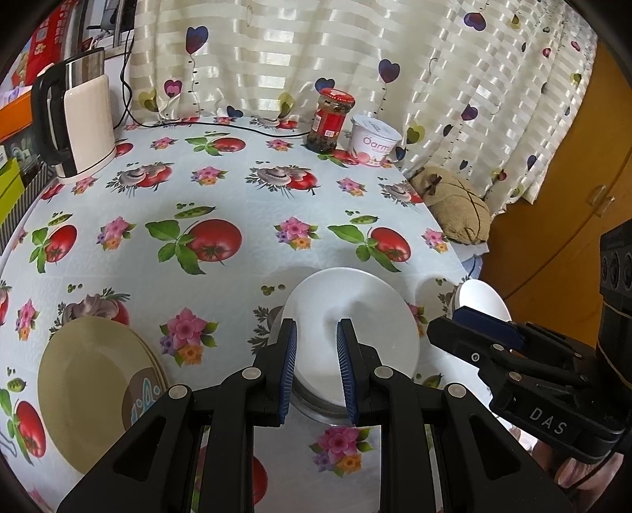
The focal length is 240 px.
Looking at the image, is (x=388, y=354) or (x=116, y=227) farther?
(x=116, y=227)

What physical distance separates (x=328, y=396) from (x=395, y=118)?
600 mm

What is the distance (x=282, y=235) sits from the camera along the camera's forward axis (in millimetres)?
299

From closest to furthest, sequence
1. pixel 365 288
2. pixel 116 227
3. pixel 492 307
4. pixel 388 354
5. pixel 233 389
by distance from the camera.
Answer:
pixel 233 389, pixel 388 354, pixel 365 288, pixel 116 227, pixel 492 307

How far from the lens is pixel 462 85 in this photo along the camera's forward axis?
0.41 m

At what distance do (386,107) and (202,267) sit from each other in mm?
566

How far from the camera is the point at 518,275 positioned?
72.6cm

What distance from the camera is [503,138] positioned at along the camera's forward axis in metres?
0.57

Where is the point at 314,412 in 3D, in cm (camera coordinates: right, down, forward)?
(0.0, 10.6, 15.2)

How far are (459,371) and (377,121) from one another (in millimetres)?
525

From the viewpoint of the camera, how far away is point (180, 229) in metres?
0.26

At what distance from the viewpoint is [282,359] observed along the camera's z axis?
8.8 centimetres

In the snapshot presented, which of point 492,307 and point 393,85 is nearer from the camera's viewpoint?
point 492,307

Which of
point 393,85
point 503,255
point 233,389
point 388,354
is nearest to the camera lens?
point 233,389

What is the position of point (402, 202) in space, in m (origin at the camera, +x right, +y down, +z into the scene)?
(0.170, -0.121, 0.434)

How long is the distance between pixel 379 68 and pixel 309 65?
18.4cm

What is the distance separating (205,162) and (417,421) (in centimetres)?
42.8

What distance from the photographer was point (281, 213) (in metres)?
0.32

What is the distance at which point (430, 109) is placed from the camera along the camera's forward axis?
51.2 centimetres

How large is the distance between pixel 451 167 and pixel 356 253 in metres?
0.70

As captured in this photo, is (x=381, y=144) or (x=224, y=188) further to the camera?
(x=381, y=144)

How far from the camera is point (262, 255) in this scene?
0.897 feet

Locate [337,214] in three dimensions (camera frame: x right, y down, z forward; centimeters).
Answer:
(3.4, -7.5, 35.3)
